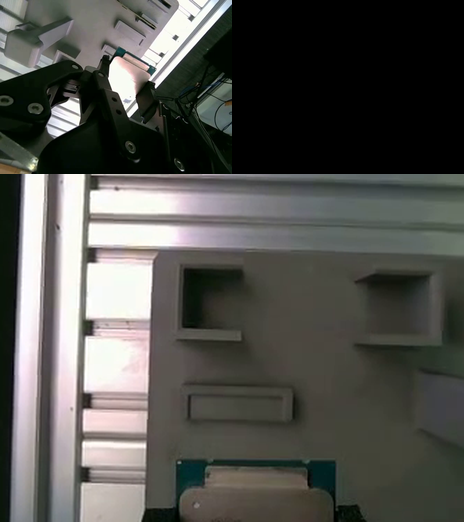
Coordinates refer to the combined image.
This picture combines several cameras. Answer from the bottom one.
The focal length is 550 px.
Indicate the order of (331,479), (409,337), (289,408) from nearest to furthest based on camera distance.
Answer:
(331,479), (409,337), (289,408)

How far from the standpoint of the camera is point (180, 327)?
0.255 metres

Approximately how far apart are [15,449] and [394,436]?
204mm

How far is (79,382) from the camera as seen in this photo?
30.2 cm

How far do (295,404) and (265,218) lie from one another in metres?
0.102

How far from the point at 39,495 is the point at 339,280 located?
201 millimetres

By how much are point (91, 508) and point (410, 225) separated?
23.4 centimetres

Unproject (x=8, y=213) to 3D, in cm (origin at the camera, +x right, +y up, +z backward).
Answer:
(-46.5, 28.0, -112.0)

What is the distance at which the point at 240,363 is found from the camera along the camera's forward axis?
0.970ft

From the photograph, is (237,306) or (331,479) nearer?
(331,479)

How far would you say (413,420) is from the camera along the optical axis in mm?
298

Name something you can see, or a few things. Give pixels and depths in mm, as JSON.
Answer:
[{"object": "grey fixture", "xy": [336, 378], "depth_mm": 297}]

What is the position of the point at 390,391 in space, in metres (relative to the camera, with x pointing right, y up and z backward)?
(0.084, -0.023, -0.298)

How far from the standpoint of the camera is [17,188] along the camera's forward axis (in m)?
1.118

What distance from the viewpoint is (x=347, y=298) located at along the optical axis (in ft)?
0.971

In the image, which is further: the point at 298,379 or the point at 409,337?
the point at 298,379

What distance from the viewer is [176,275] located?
0.829ft

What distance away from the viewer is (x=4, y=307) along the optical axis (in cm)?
112.7
